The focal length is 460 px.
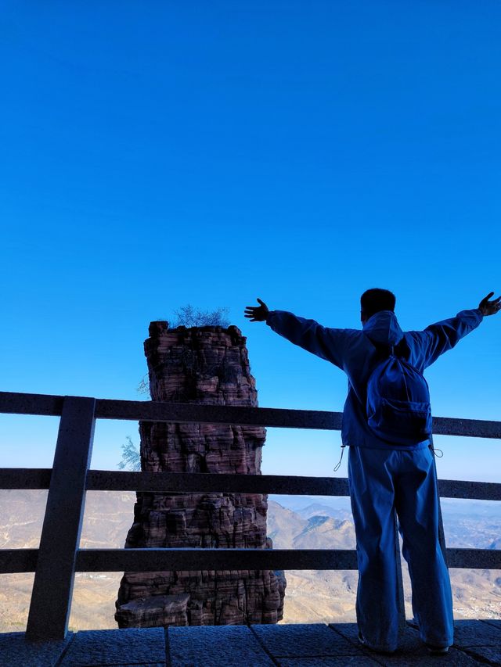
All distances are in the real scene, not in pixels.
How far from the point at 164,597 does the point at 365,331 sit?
78.9 feet

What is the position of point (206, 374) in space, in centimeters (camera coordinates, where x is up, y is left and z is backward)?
(-238, 258, -2700)

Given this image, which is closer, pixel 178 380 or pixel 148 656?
pixel 148 656

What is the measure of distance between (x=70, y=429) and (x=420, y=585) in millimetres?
2140

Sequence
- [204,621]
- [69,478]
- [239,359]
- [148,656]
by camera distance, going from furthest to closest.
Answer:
1. [239,359]
2. [204,621]
3. [69,478]
4. [148,656]

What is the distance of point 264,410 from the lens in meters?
3.08

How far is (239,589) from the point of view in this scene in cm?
2378

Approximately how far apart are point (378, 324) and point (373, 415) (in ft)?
1.87

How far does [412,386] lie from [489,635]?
157 cm

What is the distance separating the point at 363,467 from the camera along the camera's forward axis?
2539 millimetres

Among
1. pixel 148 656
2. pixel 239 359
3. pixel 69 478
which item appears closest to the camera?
pixel 148 656

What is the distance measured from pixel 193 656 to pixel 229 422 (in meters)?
1.25

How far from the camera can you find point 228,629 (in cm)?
267

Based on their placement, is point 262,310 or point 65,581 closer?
point 65,581

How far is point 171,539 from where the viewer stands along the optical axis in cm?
2345

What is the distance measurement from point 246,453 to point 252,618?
8.23m

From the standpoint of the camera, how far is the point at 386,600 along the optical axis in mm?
2373

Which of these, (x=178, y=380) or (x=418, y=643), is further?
(x=178, y=380)

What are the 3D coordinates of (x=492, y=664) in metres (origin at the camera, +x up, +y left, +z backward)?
(-1.59, -1.17, -2.22)

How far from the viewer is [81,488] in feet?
8.86

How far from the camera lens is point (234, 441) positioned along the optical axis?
25953 millimetres

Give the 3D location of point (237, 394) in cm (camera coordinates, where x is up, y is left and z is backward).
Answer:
(-366, 77, -2769)

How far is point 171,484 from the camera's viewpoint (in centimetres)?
283
